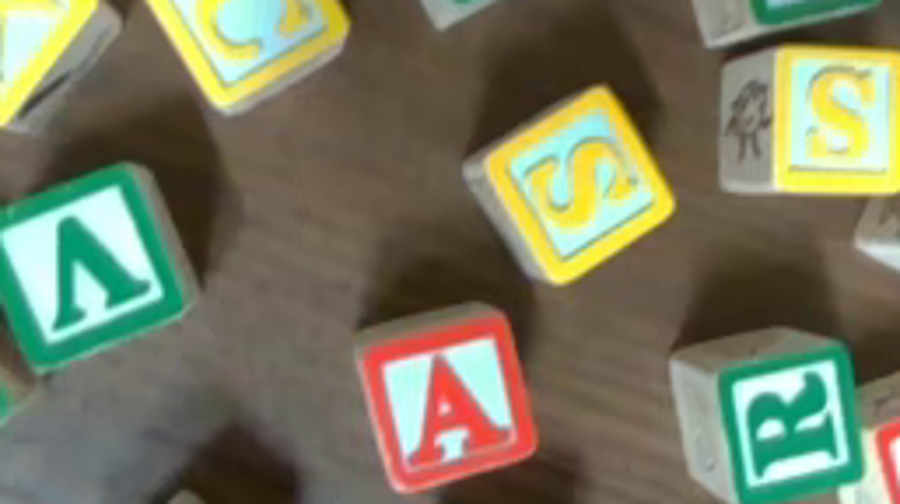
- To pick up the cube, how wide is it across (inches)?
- 1.2 in
